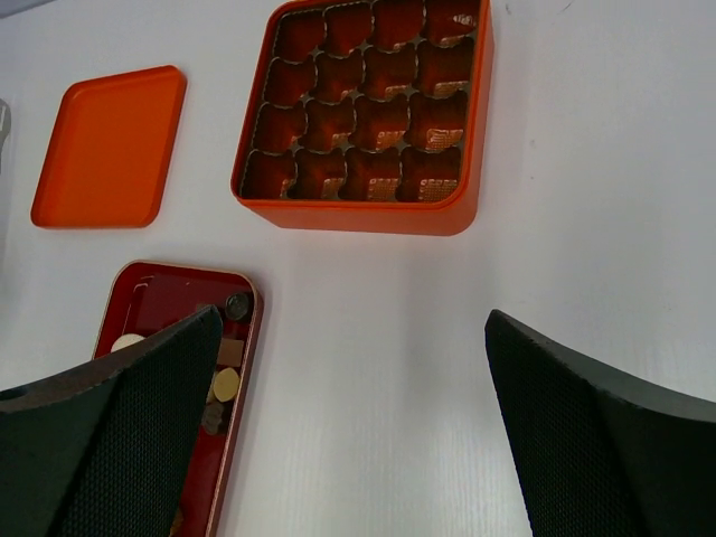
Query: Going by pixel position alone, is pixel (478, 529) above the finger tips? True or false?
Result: false
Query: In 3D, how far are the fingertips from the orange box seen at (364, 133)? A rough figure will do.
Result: 231 mm
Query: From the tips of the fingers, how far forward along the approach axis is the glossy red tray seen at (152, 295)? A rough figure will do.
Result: 164 mm
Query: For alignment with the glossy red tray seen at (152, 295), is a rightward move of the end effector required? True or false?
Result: false
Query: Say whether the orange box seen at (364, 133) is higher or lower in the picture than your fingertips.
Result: higher
